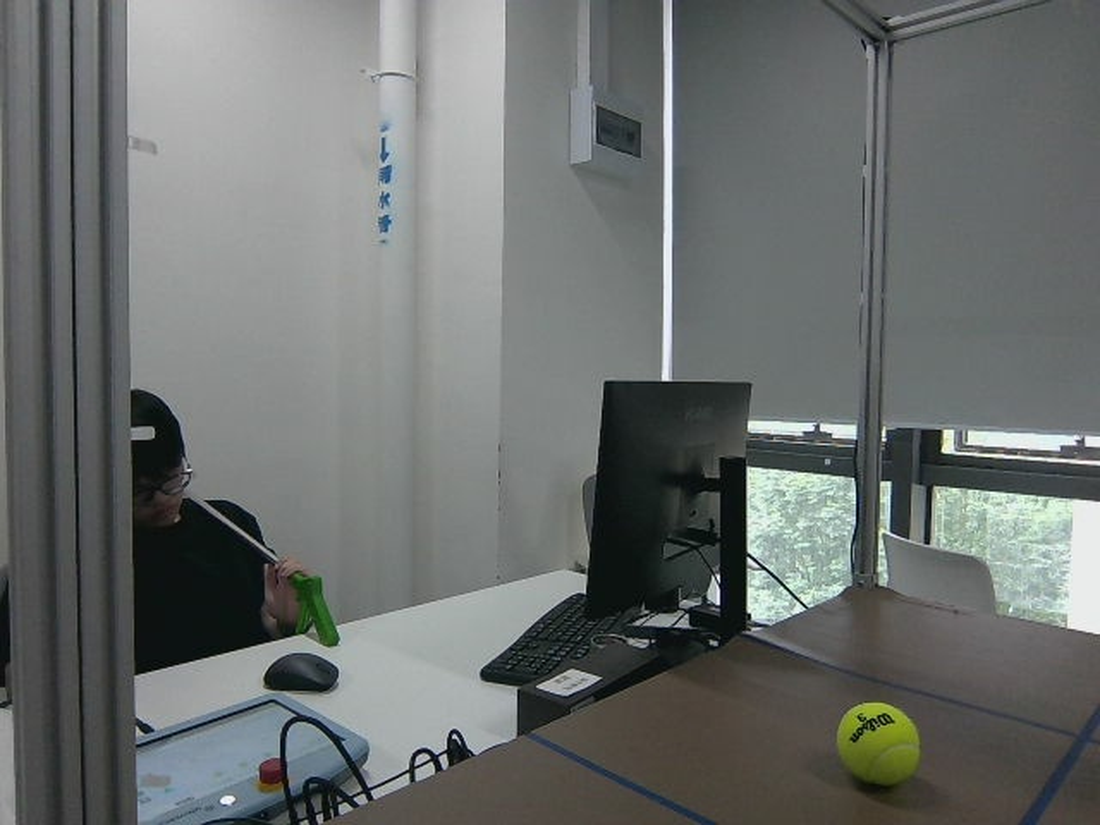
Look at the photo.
Does the yellow tennis ball measure wider than 0.027 meters across? Answer: yes
